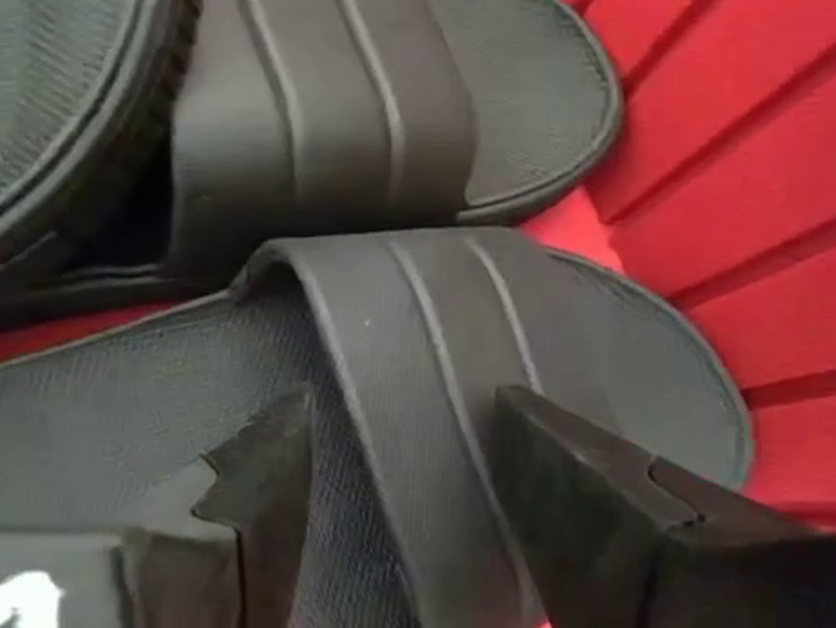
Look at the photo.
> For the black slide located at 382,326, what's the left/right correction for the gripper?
Left 4 millimetres
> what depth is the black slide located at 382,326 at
~106 millimetres
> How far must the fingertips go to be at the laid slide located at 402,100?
~74 millimetres
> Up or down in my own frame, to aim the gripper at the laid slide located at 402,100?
Up
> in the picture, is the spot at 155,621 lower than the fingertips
Yes
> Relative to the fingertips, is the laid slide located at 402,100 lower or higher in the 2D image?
Higher
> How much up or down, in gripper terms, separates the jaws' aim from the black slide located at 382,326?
Up 15 millimetres
